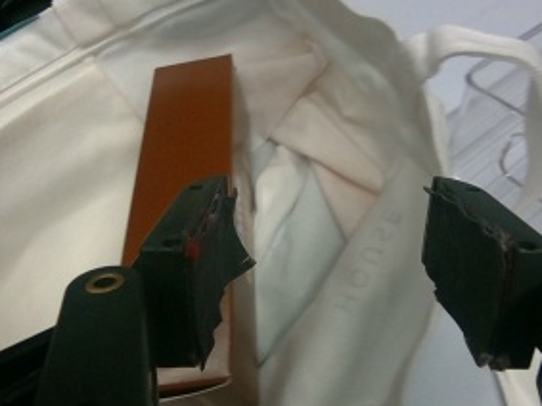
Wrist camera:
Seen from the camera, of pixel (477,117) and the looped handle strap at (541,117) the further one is pixel (477,117).
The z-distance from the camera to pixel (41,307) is twenty-five centimetres.
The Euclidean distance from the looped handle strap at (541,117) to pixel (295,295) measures fourteen centimetres.
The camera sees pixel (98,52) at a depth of twenty-six centimetres.
